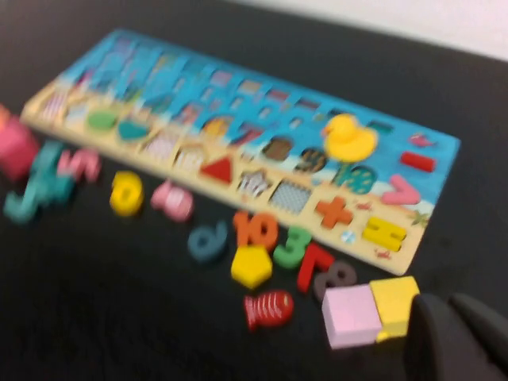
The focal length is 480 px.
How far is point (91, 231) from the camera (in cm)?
45.7
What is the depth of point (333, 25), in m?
0.652
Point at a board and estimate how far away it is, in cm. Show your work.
Pixel: (232, 131)
Endpoints: (74, 63), (432, 209)
Span in the image = √((432 − 74)² + (209 − 63)²) = 387 px
Real span ≈ 45.9 cm
Distance from the camera = focal length × real span ÷ span in the image = 480 × 45.9 ÷ 387 = 56.9 cm
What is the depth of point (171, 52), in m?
0.619
